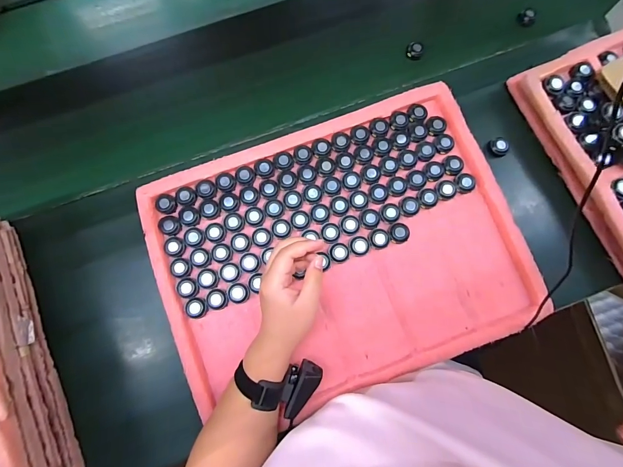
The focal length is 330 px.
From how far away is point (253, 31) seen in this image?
2.066 ft

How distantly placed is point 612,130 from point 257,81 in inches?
22.07

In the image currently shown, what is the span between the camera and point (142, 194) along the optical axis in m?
0.479

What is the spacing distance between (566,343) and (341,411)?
585mm

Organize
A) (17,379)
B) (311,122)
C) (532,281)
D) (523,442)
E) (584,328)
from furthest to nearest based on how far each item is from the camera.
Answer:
(584,328) > (311,122) > (532,281) > (17,379) > (523,442)

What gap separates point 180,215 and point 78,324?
228 millimetres

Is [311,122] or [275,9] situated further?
[275,9]

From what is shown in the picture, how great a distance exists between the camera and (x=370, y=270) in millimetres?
475

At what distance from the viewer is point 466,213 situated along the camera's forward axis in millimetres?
487

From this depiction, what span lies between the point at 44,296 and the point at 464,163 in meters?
0.656

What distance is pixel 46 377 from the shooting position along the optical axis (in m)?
0.433

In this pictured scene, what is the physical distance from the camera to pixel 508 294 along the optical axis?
18.34 inches

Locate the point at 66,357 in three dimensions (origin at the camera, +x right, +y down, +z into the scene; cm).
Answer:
(-35.3, 17.9, 47.5)

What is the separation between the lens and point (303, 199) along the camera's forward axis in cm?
48.6

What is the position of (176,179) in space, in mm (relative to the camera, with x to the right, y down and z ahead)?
(-197, -79, 481)

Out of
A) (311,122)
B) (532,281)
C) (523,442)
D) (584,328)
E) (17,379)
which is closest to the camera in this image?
(523,442)

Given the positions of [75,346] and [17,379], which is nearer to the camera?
[17,379]

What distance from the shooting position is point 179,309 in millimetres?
453

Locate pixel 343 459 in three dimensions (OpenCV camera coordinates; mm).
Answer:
(29, 200, 291)

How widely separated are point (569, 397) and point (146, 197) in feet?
2.921

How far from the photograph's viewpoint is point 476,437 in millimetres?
230

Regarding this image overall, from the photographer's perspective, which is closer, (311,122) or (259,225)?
(259,225)

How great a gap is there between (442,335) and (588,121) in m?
0.378
